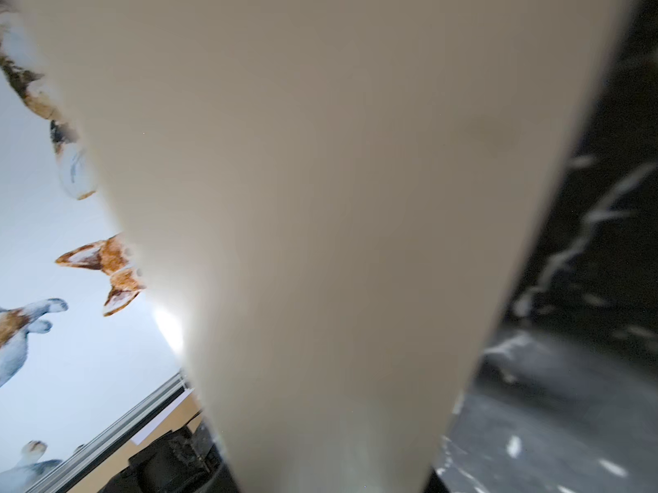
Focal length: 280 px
<question>What's the depth of pixel (4, 141) in this frame?
a) 203 millimetres
b) 124 millimetres
c) 76 millimetres
d) 332 millimetres</question>
<answer>d</answer>
<question>What's the depth of pixel (35, 192) in this frame?
a) 93 millimetres
b) 185 millimetres
c) 741 millimetres
d) 371 millimetres</question>
<answer>d</answer>
<question>What's the depth of pixel (538, 307) in this frame?
a) 37 millimetres
b) 62 millimetres
c) 22 millimetres
d) 104 millimetres</question>
<answer>b</answer>
<question>What's the depth of pixel (175, 464) in this frame?
a) 344 millimetres
b) 653 millimetres</question>
<answer>a</answer>
<question>What's the depth of pixel (308, 433) in this frame?
a) 50 millimetres
b) 117 millimetres
c) 76 millimetres</question>
<answer>c</answer>
